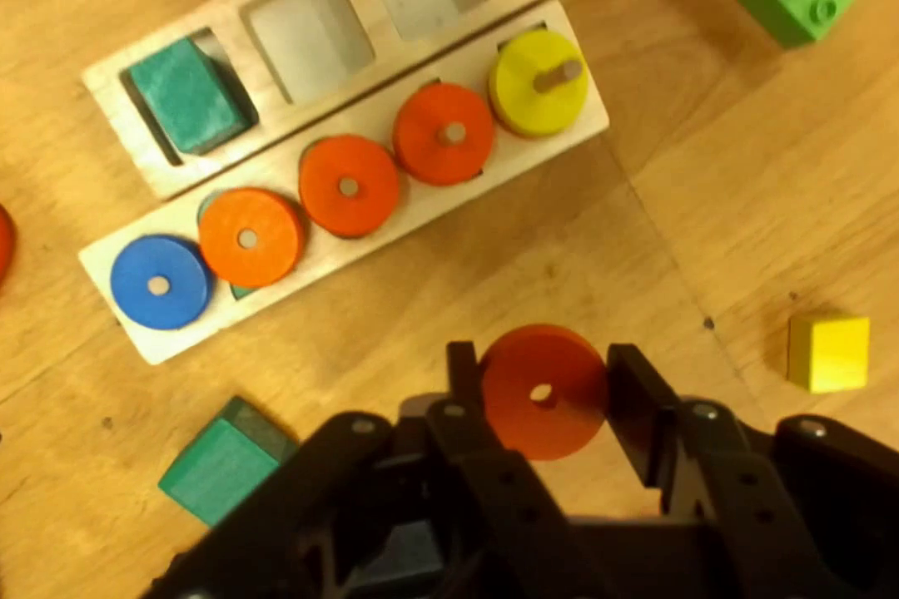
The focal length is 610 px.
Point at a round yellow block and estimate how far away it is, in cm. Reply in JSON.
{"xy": [523, 96], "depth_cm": 22.3}
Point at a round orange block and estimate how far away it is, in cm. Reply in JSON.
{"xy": [510, 416], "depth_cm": 16.4}
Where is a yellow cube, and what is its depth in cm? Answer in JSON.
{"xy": [837, 353], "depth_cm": 26.9}
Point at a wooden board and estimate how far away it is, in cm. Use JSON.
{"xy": [165, 339], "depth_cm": 24.4}
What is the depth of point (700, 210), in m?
0.268
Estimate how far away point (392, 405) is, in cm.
27.0
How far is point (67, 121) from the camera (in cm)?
23.8
